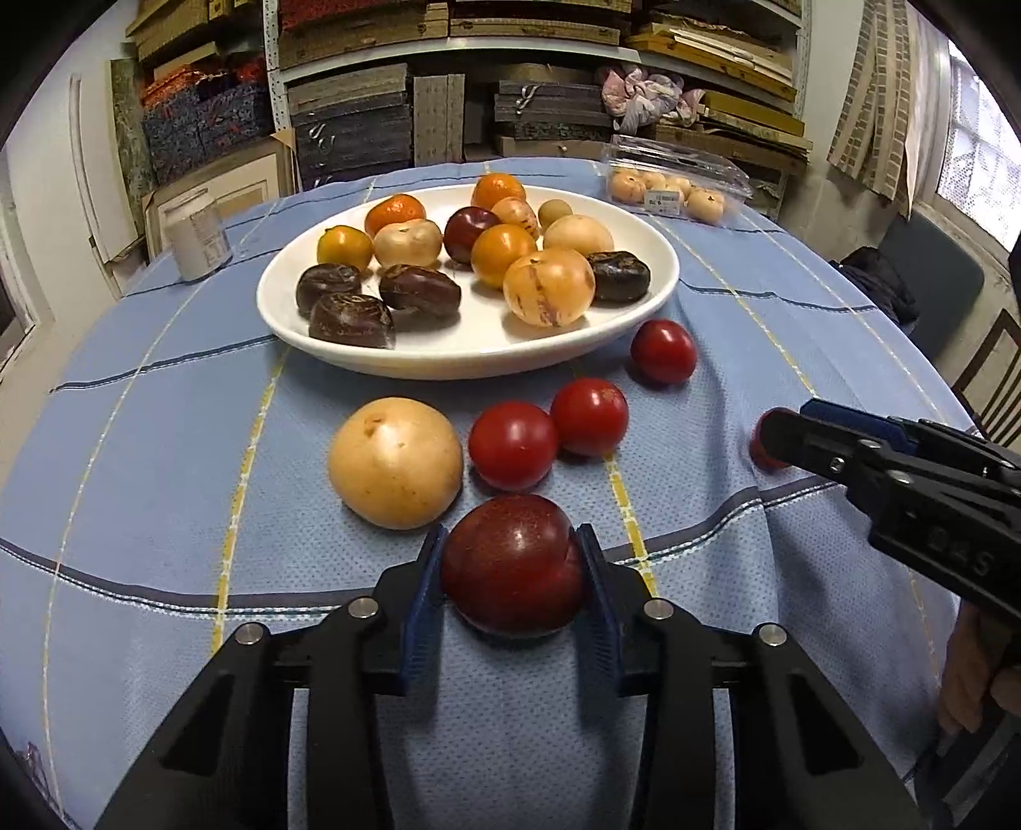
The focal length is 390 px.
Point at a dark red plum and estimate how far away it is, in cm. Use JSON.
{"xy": [514, 569], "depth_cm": 9.0}
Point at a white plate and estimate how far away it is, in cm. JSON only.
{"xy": [473, 358], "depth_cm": 13.6}
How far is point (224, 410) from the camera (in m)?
0.170
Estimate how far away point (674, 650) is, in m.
0.064
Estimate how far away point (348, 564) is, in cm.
12.5
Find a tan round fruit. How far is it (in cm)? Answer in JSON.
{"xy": [396, 463], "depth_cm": 11.2}
